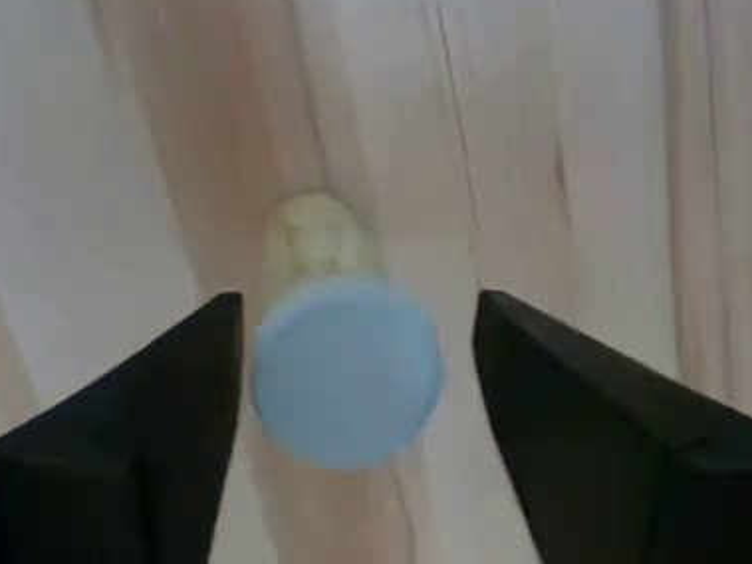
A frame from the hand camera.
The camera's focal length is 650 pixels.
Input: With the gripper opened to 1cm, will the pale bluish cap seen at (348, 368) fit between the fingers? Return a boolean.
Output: false
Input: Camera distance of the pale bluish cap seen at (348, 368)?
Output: 8.6cm
